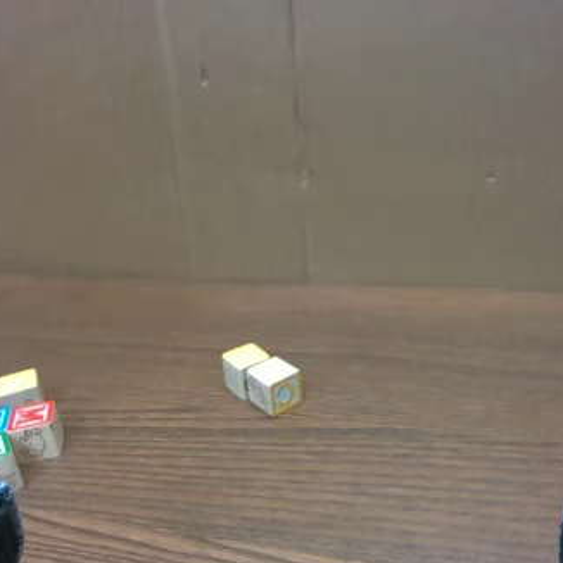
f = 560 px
### How far forward along the approach axis does the whitish block near (275, 382) sit relative to the gripper's fingertips?
Approximately 0.285m.

### The small red-framed wooden cube near (37, 434) — left of the gripper or not? (Y/N)
Y.

### Looking down from my wrist, is the whitish block near (275, 382) off to my left? (Y/N)
Y.

### how far forward along the gripper's pointing direction is the small red-framed wooden cube near (37, 434) relative to the finger tips
Approximately 0.246m.

